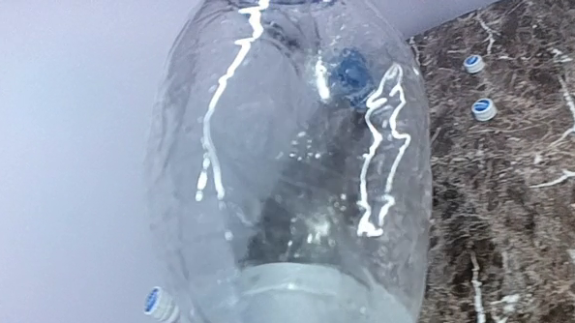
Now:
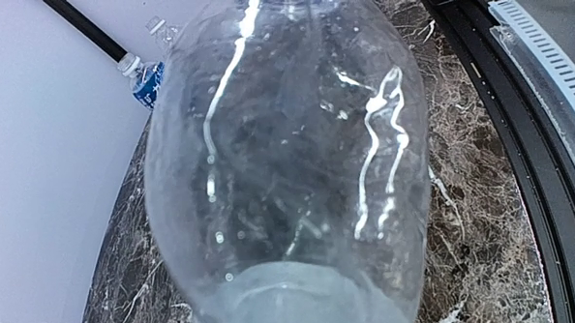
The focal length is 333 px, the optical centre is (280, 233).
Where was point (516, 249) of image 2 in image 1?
out of view
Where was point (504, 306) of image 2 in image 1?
out of view
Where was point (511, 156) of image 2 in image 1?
out of view
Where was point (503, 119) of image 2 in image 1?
out of view
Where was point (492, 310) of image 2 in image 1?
out of view
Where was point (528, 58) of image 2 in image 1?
out of view
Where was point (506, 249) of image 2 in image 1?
out of view
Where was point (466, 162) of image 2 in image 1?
out of view
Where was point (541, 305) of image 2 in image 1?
out of view
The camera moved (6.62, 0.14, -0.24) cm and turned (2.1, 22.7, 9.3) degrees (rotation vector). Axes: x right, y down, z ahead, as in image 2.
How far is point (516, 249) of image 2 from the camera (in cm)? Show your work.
Same point in image 1: out of view, so can't triangulate
Estimated depth ≈ 21.4 cm
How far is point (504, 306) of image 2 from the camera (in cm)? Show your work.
Same point in image 1: out of view, so can't triangulate
Estimated depth ≈ 20.4 cm
